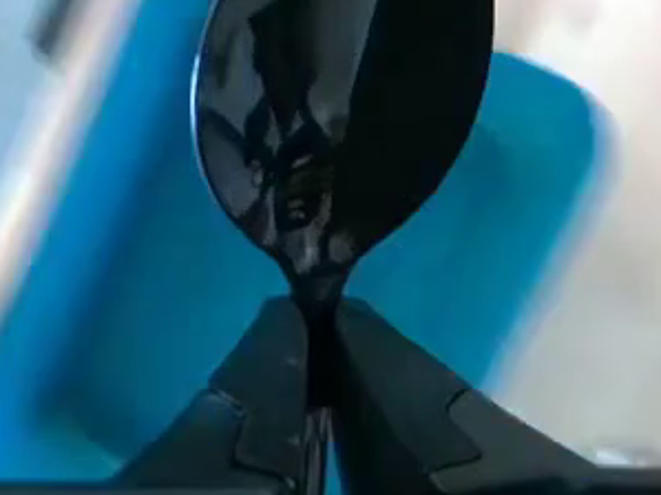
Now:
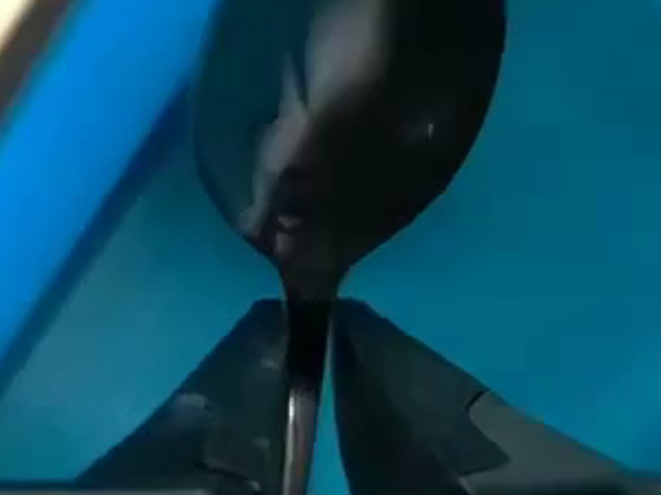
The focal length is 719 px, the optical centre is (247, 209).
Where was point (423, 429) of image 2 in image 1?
on the gripper
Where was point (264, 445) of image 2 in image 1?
on the gripper
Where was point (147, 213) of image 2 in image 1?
[158, 215]
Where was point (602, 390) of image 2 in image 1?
[397, 266]
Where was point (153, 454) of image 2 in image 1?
on the gripper
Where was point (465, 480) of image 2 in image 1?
on the gripper
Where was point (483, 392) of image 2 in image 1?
on the gripper
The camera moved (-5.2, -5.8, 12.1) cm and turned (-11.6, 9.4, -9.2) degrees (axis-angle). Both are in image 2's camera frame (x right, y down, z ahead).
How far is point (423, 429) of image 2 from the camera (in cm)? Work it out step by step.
In image 1: it moves with the camera, so can't triangulate
Depth by eye: about 6.7 cm
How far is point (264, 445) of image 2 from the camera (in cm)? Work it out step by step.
In image 1: it moves with the camera, so can't triangulate
Depth by eye: about 6.3 cm
